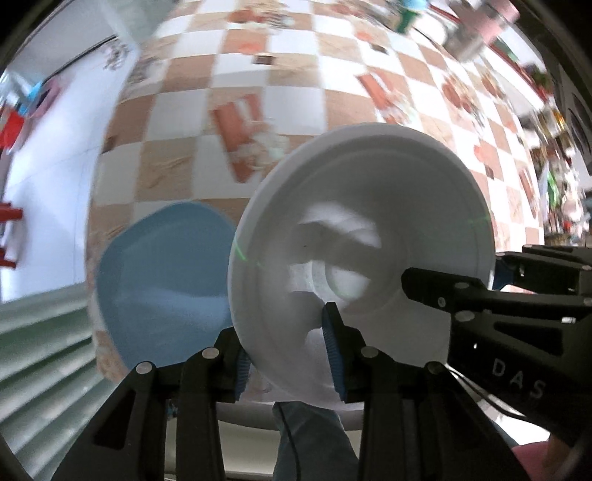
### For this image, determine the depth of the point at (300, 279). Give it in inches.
Approximately 5.0 inches

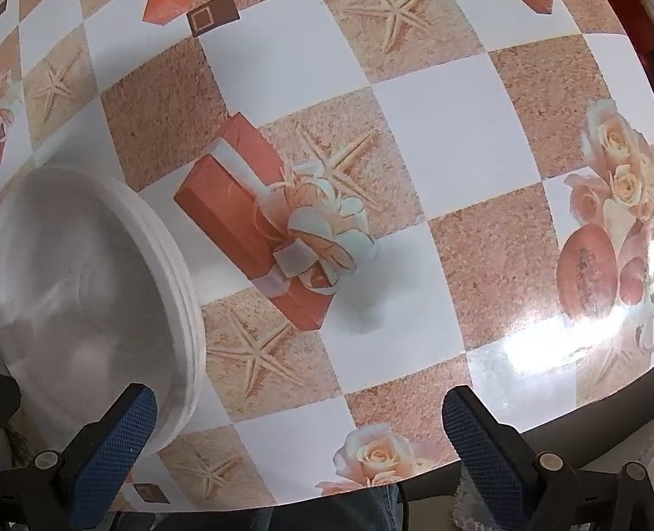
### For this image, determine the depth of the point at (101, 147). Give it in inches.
Approximately 6.5 inches

